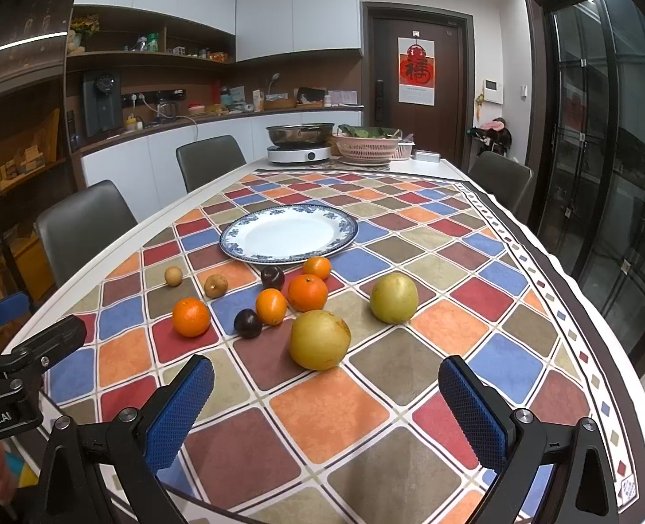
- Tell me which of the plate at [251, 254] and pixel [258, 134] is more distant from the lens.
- Pixel [258, 134].
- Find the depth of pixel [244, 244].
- 40.4 centimetres.
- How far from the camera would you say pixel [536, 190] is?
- 149.3 centimetres.
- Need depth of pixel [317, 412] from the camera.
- 18.0 centimetres.
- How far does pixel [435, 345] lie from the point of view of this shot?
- 23.3 centimetres.
